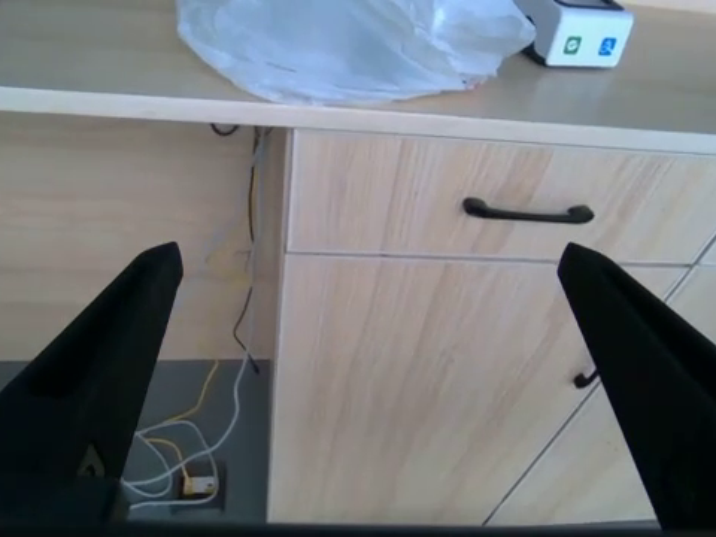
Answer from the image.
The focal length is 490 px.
> Distance between the spot at pixel 311,124 and the bag near 339,44 please
Give it in meters. Round it. Use a full sentence. (Use none if it's out of view.)
A straight line from the spot at pixel 311,124 to the bag near 339,44 would be 0.07 metres long.
> 1.9 metres — is the spot at pixel 530,458 closer than that to the camera? Reply YES or NO.
YES
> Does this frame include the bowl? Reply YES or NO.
NO
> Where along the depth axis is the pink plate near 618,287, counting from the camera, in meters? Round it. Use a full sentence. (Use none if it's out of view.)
none
